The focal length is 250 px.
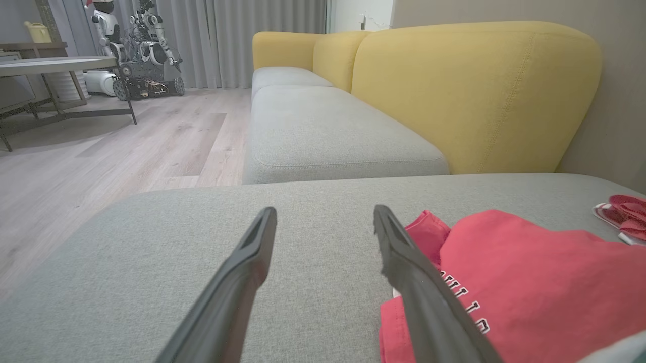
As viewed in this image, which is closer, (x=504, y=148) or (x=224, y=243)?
(x=224, y=243)

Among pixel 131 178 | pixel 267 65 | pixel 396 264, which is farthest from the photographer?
pixel 267 65

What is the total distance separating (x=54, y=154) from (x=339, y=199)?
184.8 cm

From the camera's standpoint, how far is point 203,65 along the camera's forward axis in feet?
10.379

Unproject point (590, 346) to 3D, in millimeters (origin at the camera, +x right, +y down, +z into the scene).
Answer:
(192, 112, 162)

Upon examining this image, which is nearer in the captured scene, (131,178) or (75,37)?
(131,178)

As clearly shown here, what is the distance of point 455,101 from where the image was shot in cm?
70.8

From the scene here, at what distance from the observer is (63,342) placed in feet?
0.625

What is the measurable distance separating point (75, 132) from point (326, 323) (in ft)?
7.548

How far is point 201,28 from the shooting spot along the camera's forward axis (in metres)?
2.964

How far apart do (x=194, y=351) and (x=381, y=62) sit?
4.251ft

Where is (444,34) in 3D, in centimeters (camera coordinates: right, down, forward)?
(39.3, -51.1, 78.0)

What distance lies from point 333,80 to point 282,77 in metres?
0.385

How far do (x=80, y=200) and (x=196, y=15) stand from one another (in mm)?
2934

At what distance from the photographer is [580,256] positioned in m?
0.181

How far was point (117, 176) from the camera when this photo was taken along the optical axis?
3.786 feet

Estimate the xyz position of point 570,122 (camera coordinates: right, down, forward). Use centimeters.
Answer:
(65.2, -18.4, 61.9)

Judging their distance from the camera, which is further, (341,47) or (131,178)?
(341,47)

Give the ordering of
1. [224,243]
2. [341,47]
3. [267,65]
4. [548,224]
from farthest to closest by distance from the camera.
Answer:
1. [267,65]
2. [341,47]
3. [548,224]
4. [224,243]

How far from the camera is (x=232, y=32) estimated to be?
3064 millimetres

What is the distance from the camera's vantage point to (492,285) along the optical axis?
0.607ft

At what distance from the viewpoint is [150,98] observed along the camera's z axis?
2635 mm

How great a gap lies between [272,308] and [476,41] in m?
0.817
